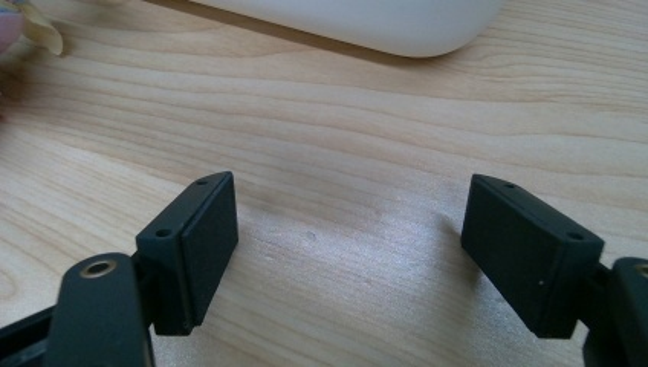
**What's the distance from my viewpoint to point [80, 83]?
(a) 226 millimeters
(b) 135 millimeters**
(b)

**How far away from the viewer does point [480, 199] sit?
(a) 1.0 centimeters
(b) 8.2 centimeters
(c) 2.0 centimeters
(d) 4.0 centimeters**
(b)

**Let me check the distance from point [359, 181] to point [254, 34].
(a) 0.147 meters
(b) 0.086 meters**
(b)

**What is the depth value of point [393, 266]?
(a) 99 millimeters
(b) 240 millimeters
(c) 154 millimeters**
(a)

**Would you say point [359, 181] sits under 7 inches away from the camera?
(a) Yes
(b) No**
(a)

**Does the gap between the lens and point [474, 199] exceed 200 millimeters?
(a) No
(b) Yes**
(a)

